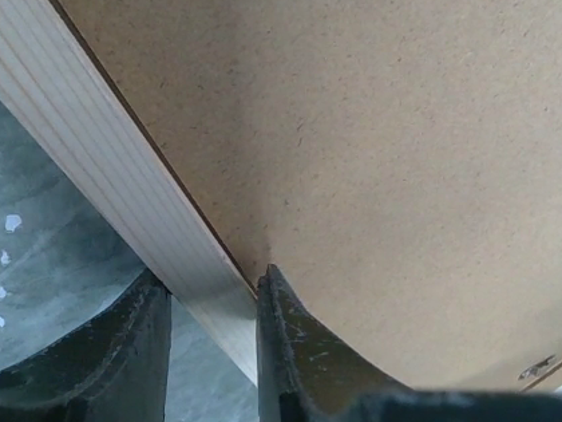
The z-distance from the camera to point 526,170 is 7.5 inches.
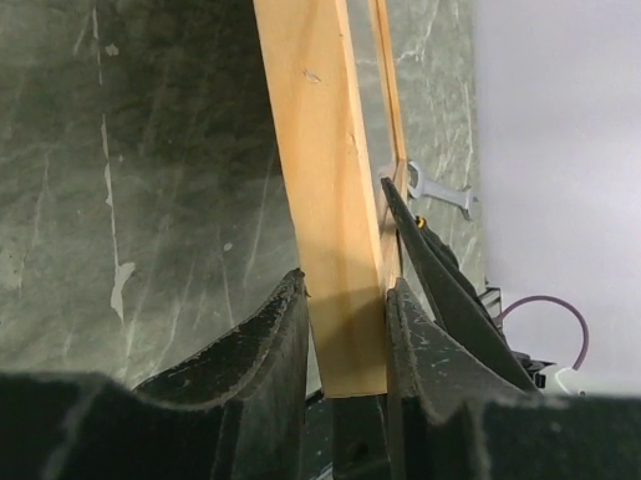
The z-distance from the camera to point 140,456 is 1.9 inches.
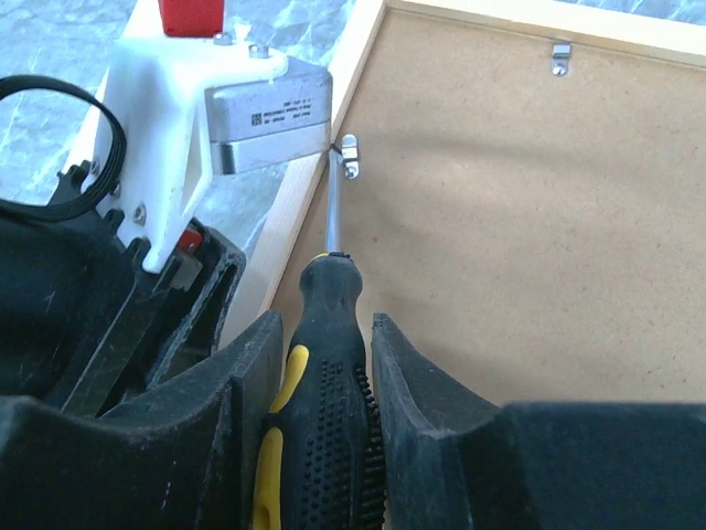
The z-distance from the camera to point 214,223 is 10.2 inches.
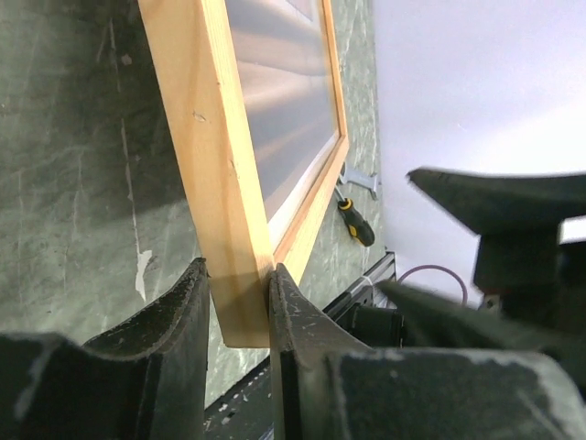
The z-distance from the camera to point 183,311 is 3.8 inches.
